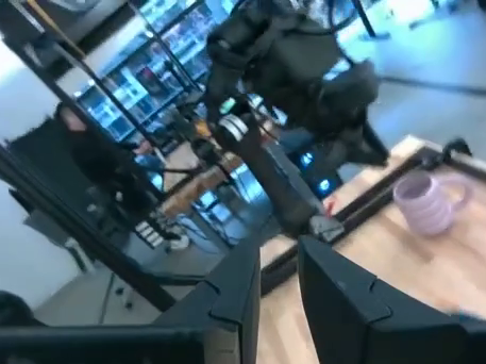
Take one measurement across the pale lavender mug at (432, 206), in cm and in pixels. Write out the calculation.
Physical size ≈ 11.8 cm
Opposite edges: (432, 175), (432, 234)
Apparent size = 234 - 175 = 59 px
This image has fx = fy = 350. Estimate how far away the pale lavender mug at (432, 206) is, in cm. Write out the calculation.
Distance from the camera = focal length * physical size / apparent size = 350 * 11.8 / 59 = 70.0 cm
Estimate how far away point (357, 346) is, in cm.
6.7
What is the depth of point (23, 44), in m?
3.982
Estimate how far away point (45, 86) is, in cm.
385.8
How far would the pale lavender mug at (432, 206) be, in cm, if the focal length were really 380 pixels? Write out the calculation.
Distance from the camera = focal length * physical size / apparent size = 380 * 11.8 / 59 = 76.0 cm
